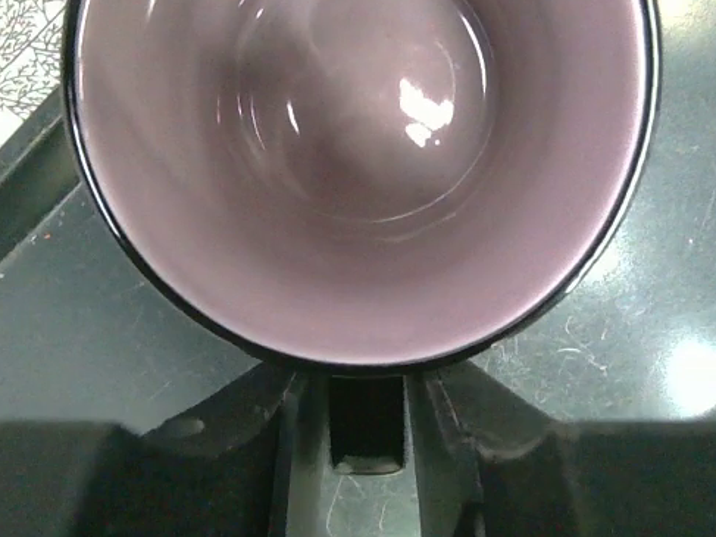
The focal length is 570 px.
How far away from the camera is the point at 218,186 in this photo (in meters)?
0.119

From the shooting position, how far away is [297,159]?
0.142 meters

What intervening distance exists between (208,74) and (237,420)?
71 mm

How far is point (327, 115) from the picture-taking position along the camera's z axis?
14.1 cm

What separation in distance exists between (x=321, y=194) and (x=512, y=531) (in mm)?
107

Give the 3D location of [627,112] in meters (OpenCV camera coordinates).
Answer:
(0.041, -0.024, 0.084)

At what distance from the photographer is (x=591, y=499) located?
0.032m

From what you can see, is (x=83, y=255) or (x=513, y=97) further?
(x=83, y=255)

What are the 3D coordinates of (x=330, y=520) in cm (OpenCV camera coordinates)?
(-1.0, 9.1, 21.1)

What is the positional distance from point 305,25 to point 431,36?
29mm

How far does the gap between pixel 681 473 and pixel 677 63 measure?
0.164 m

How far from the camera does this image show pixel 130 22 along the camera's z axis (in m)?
0.091

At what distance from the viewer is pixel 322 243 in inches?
5.17

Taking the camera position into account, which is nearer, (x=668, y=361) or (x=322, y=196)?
(x=322, y=196)

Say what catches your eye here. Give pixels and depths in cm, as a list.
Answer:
- mauve cup (358,108): 14.2 cm

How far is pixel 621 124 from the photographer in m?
0.085

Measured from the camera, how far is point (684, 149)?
167 mm

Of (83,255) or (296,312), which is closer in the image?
(296,312)
